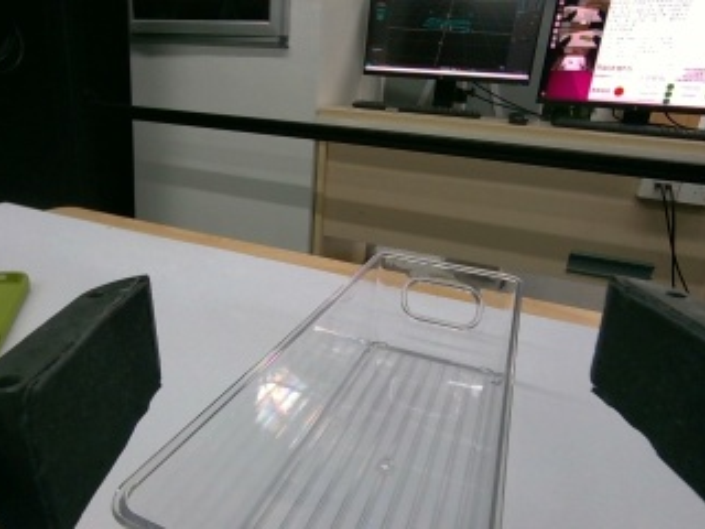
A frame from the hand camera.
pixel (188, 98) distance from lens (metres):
1.63
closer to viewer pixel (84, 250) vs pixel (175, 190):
pixel (84, 250)
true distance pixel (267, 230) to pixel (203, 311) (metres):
1.33
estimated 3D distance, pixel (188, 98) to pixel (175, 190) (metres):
0.35
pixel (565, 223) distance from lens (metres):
1.39
